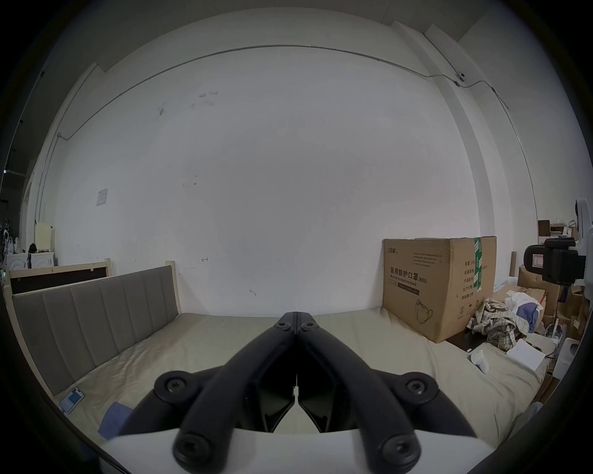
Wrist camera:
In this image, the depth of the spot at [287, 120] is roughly 1138 mm.
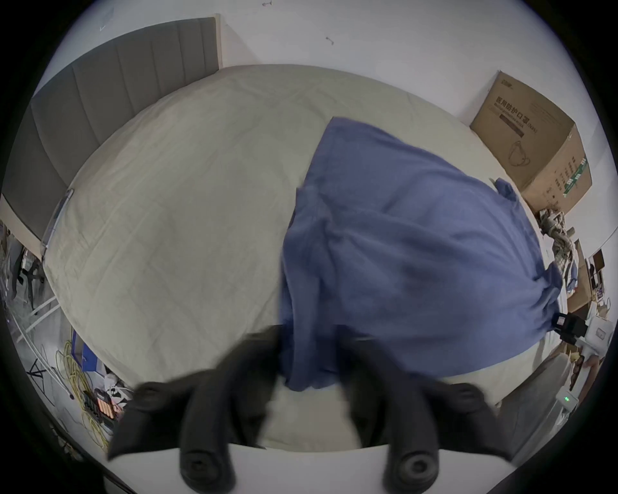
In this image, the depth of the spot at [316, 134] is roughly 246 mm.
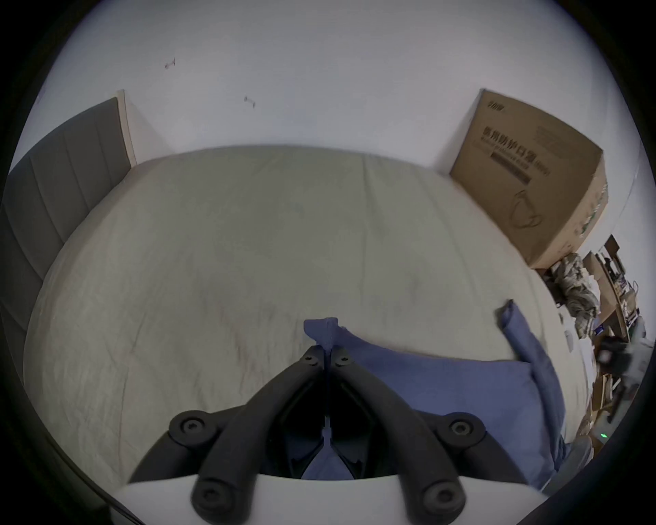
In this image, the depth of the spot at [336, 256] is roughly 285 mm.
